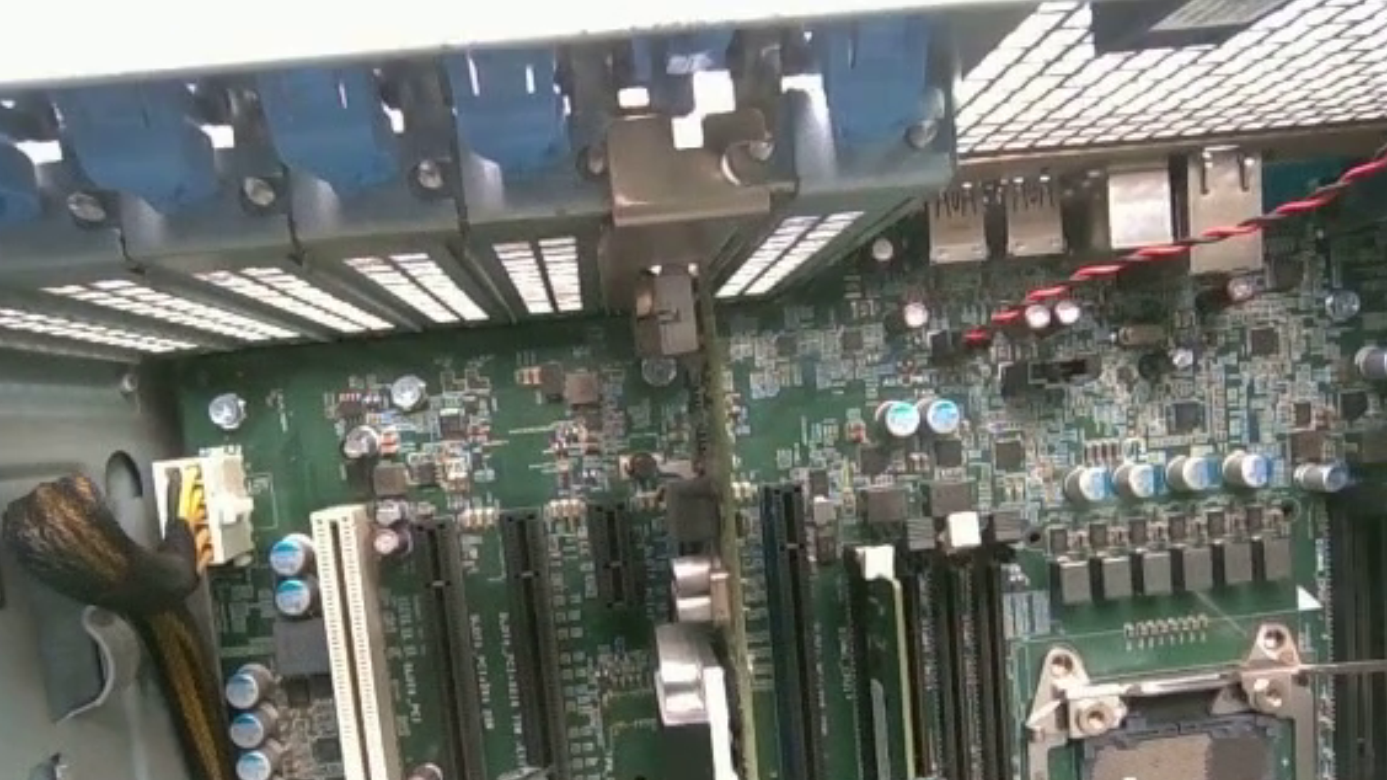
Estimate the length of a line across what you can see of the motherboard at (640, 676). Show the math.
Physical span ≈ 27.4 cm
Edges: (233, 738), (1332, 573)
Span in the image = √((1332 - 233)² + (738 - 573)²) = 1111 px
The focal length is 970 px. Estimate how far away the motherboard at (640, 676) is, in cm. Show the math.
Depth = focal length · physical span / span in the image = 970 · 27.4 / 1111 = 23.9 cm
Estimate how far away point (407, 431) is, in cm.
22.7
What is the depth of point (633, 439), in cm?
23.1
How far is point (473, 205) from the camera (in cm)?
11.8
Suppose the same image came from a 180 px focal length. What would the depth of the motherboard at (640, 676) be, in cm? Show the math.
Depth = focal length · physical span / span in the image = 180 · 27.4 / 1111 = 4.4 cm
